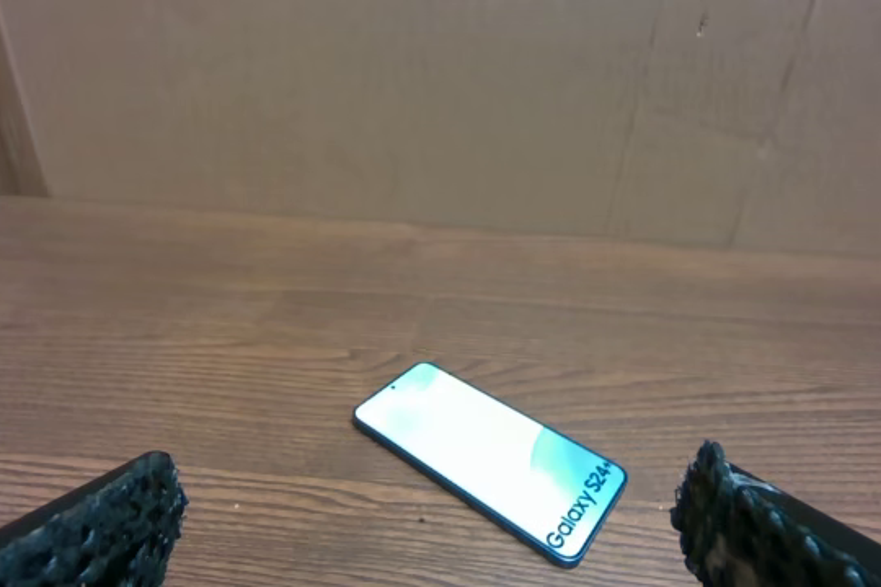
The Euclidean distance from the gripper fingertips to the phone at (490, 459) is 21.8cm.
